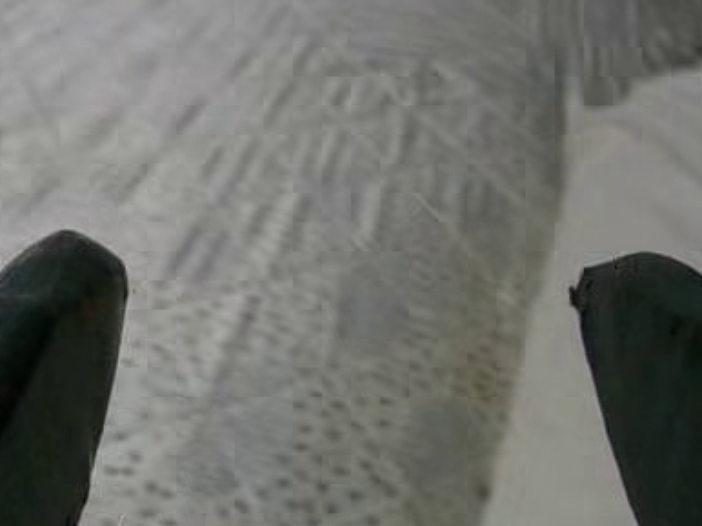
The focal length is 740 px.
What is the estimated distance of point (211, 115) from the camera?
2.452 feet

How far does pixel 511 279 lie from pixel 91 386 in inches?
23.23

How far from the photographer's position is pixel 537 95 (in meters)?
0.892

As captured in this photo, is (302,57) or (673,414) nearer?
(673,414)

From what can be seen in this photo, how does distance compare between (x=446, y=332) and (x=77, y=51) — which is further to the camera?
(x=77, y=51)

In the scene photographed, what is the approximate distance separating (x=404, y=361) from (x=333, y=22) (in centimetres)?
54.7

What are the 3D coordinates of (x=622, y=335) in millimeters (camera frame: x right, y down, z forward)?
(34, 9, 96)

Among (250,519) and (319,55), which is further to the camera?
(319,55)

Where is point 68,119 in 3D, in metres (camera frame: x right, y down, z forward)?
(-0.277, -0.141, 0.705)

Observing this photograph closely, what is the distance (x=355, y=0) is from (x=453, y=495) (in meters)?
0.725

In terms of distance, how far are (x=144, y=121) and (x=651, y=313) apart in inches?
27.34

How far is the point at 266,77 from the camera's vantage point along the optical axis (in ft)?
2.697

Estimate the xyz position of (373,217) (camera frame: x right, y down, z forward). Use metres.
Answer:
(0.020, -0.041, 0.677)

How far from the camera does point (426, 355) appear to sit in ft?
1.867

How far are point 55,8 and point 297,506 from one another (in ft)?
2.252

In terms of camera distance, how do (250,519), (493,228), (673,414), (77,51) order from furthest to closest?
1. (77,51)
2. (493,228)
3. (250,519)
4. (673,414)

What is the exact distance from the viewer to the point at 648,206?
20.12 inches

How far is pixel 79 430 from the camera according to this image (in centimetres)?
8.2

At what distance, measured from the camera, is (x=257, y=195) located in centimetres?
66.9

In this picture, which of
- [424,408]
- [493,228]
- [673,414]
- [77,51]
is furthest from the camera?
[77,51]

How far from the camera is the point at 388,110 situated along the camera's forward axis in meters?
0.815

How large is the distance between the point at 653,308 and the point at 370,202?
23.92 inches

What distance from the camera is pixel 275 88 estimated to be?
2.644 feet
